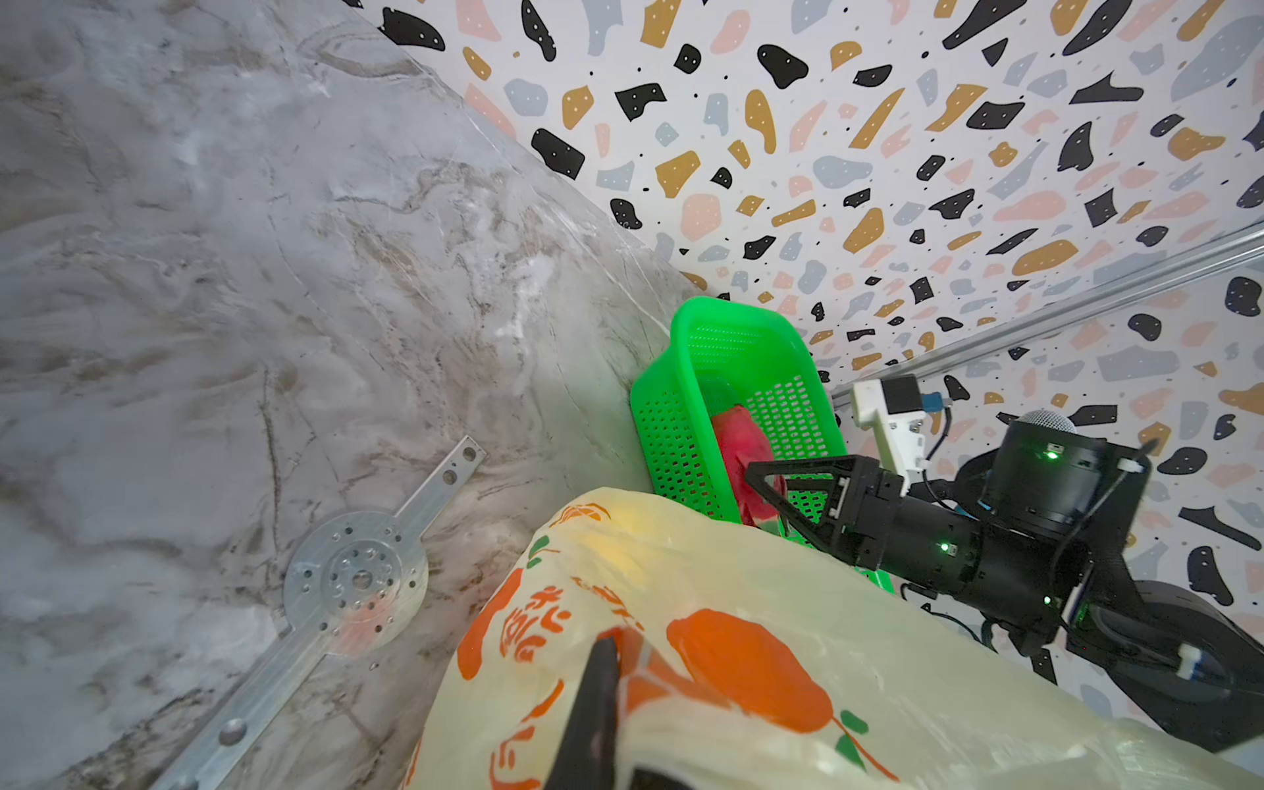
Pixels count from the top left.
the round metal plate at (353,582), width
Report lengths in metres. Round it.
0.07 metres

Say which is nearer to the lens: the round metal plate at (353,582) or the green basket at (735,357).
the round metal plate

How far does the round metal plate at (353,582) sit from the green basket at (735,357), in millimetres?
418 millimetres

